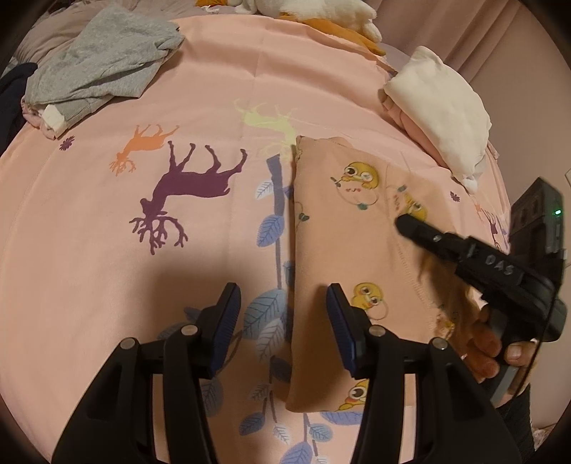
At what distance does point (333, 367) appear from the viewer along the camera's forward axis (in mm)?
106

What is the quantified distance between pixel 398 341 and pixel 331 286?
0.167 ft

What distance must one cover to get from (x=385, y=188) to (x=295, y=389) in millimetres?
176

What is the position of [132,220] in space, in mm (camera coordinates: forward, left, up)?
(145, 124, 10)

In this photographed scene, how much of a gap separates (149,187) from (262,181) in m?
0.104

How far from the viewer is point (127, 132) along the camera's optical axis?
0.586 feet

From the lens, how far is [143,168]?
0.167 meters

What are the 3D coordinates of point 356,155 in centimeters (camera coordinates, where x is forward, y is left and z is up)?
(19.4, -6.8, 7.5)

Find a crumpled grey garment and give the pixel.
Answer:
(104, 61)

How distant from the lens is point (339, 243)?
0.150 m

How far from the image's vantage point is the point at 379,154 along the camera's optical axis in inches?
11.10

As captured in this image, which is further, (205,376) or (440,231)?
(440,231)

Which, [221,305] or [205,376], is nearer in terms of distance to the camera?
[205,376]

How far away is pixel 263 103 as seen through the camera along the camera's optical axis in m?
0.262

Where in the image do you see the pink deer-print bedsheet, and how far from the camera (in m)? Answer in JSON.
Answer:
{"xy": [142, 286], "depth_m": 0.126}

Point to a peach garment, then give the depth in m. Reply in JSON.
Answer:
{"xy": [329, 232], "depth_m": 0.154}

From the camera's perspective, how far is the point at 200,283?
0.142m

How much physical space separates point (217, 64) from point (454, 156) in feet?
1.555

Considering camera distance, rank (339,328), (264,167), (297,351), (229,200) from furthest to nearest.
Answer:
(264,167), (229,200), (297,351), (339,328)

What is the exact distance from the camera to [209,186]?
0.180 metres
